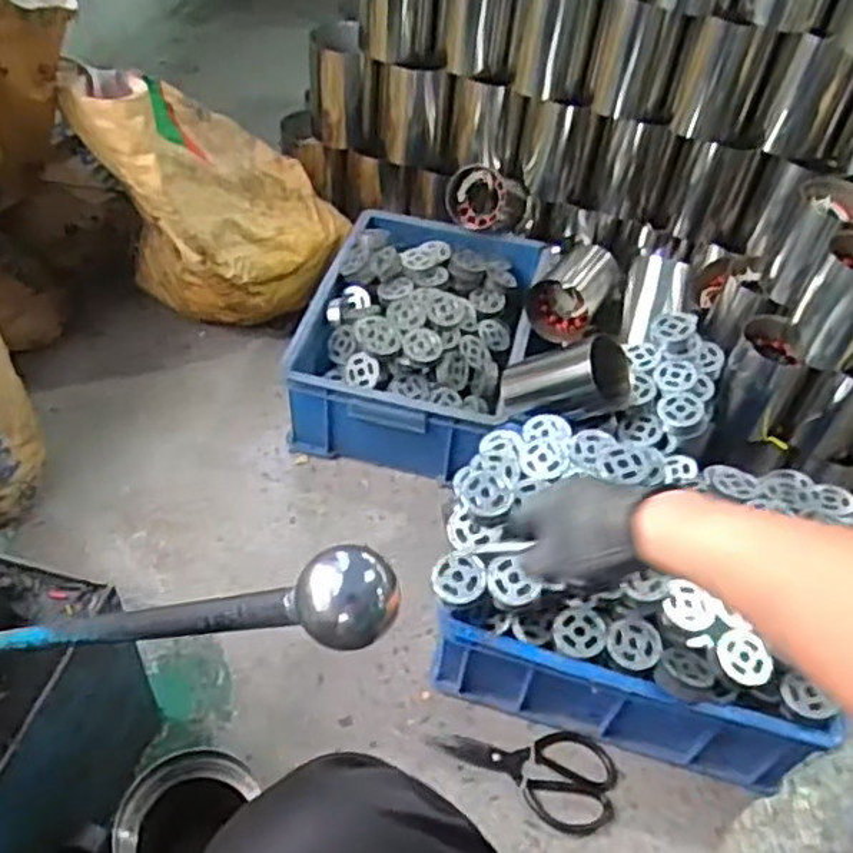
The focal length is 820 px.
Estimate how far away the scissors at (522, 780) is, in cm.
86.8
